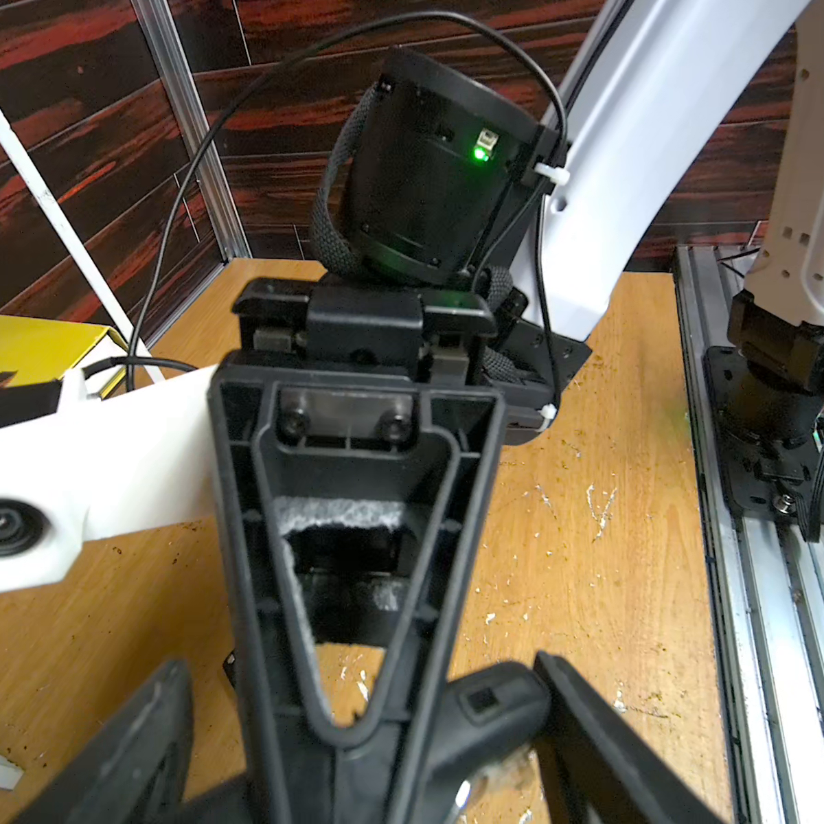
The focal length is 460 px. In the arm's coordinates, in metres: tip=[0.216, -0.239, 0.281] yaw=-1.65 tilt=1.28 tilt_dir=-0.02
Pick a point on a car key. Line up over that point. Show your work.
Car key: pixel (484, 702)
Spot straight below the gripper: (355, 677)
Gap right in the image ~ 0.025 m
Gap up in the image ~ -0.008 m
Image right, in the arm's axes = (cos(yaw), sin(yaw)) = (cos(-1.65), sin(-1.65)) = (-0.079, -0.997)
Image up, in the arm's axes = (-sin(yaw), cos(yaw)) = (0.997, -0.079)
Move = gap right * image right + gap up * image up = 0.025 * (-0.079, -0.997) + (-0.008) * (0.997, -0.079) = (-0.010, -0.024) m
Goal = tip + move = (0.216, -0.239) + (-0.010, -0.024) = (0.206, -0.263) m
Distance to move = sqrt((-0.010)**2 + (-0.024)**2) = 0.026 m
Lined up to begin with (within 0.02 m)? 0.026 >= 0.02, so no
